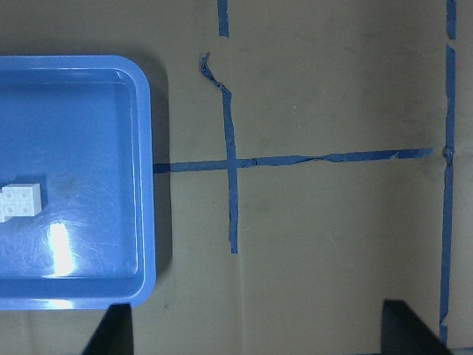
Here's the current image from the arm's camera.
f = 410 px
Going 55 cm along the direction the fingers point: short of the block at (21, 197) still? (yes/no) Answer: no
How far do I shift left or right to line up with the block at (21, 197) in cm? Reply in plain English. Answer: 22.6 cm left, more or less.
